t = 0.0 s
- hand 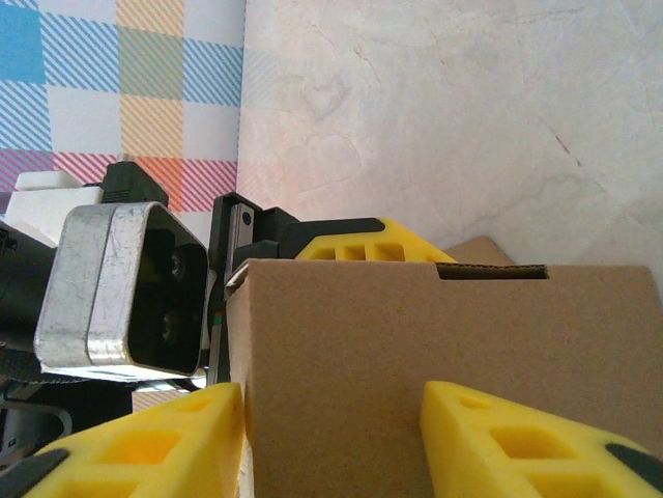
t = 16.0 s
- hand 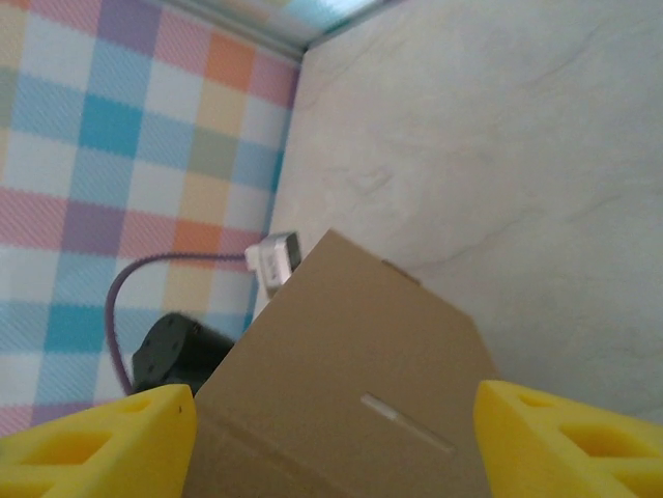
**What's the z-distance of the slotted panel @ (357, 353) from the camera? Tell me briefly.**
The depth is 187 mm.

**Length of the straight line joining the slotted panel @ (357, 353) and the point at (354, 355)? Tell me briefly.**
About 3 mm.

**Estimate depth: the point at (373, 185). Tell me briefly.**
Maybe 546 mm.

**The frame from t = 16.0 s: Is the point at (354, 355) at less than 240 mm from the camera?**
Yes.

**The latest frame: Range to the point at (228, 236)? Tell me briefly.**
It's about 813 mm away.

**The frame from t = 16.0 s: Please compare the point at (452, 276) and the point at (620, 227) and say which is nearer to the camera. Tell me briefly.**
The point at (620, 227) is nearer.

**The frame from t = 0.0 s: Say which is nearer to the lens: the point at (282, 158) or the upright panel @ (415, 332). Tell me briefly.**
I'd say the upright panel @ (415, 332).

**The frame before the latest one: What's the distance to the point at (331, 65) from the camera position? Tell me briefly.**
The point at (331, 65) sits about 344 mm away.

